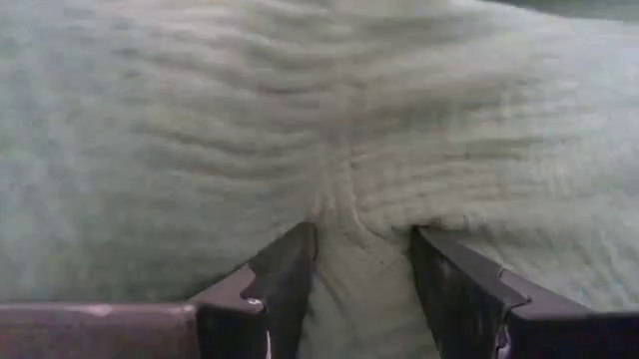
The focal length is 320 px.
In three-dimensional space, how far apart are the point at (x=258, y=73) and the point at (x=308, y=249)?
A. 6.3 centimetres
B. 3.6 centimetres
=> A.
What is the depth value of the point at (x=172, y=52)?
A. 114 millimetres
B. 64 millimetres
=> A.
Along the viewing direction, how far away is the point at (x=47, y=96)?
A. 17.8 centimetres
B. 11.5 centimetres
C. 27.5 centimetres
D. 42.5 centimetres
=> B.
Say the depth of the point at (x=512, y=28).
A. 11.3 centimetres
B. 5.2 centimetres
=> A.
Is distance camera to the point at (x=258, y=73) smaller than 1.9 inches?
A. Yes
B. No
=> B.
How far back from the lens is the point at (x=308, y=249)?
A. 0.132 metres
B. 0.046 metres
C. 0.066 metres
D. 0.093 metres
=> D.
